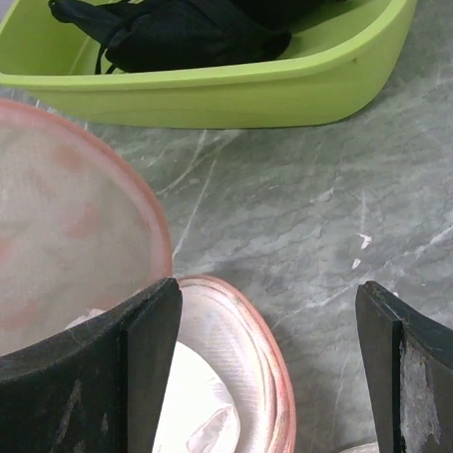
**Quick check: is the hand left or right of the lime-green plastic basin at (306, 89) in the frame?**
Left.

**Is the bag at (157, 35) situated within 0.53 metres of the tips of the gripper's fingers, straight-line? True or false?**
True.

